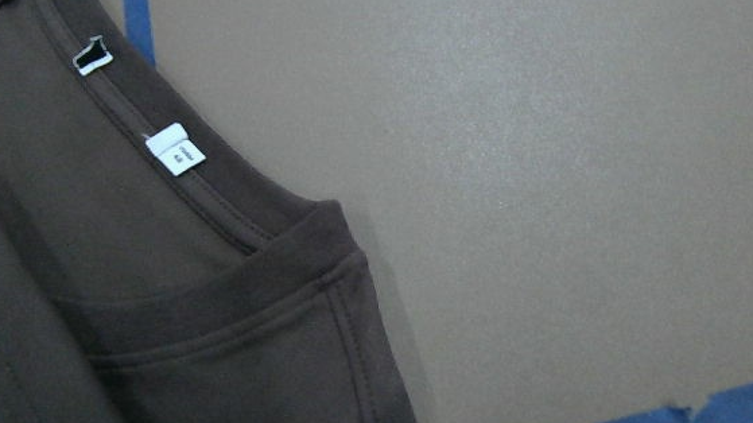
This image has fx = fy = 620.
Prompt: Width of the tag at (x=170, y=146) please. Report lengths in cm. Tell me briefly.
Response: The estimated width of the tag at (x=170, y=146) is 1 centimeter.

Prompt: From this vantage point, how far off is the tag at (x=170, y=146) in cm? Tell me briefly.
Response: From where the picture was taken, the tag at (x=170, y=146) is about 21 centimeters away.

